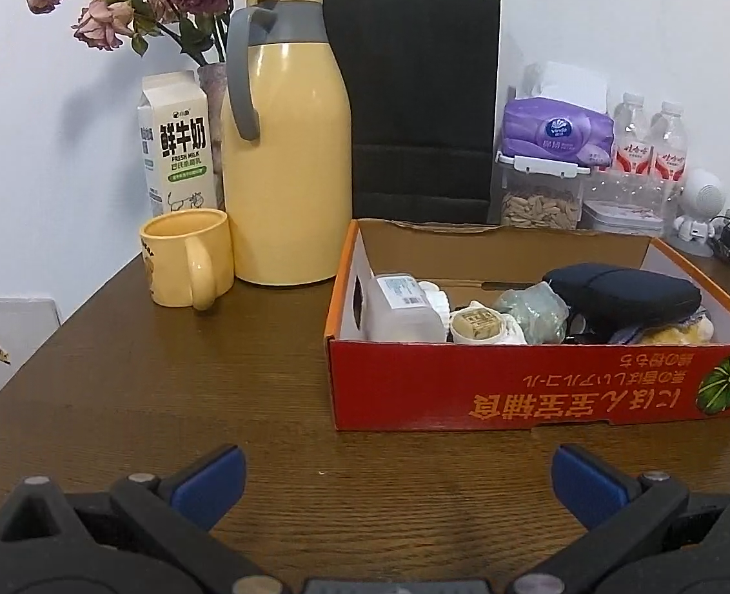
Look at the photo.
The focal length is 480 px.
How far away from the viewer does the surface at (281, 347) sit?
40.5 cm
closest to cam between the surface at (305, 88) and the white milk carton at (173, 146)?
the surface at (305, 88)
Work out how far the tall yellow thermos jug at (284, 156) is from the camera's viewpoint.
45.0 cm
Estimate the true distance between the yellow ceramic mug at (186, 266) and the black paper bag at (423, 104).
33.4 cm
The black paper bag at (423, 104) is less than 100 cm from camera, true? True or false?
true
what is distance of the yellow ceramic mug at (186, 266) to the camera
44.6 cm
